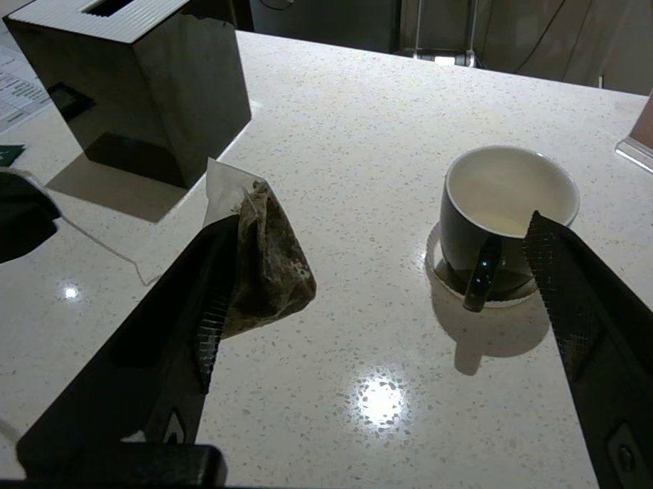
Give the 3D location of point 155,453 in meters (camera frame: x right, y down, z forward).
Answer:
(-0.024, 0.029, 0.062)

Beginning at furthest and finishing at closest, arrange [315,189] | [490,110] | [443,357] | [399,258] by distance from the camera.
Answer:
[490,110], [315,189], [399,258], [443,357]

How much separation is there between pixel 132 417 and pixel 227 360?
293mm

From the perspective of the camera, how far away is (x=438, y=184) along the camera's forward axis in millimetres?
444

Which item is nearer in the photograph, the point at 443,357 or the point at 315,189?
the point at 443,357

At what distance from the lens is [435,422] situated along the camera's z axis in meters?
0.304

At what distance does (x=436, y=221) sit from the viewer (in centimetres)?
41.4

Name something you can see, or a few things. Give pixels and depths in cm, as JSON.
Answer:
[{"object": "black slotted box", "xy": [135, 83], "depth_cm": 37.6}, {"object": "cup", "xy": [503, 211], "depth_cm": 33.9}, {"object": "tea bag", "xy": [262, 260], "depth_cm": 11.7}]

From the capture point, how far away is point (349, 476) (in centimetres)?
29.0

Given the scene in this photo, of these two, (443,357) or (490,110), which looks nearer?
(443,357)

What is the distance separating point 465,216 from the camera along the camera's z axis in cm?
29.3

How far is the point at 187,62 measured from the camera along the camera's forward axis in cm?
40.7

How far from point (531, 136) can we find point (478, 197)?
195 mm

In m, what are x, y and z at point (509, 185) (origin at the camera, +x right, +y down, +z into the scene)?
(0.136, -0.044, 0.332)

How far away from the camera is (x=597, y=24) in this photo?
136.7 cm

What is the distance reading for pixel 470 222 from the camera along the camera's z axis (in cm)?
29.1

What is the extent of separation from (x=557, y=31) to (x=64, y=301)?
1.610 metres

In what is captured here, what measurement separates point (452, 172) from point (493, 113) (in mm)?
233
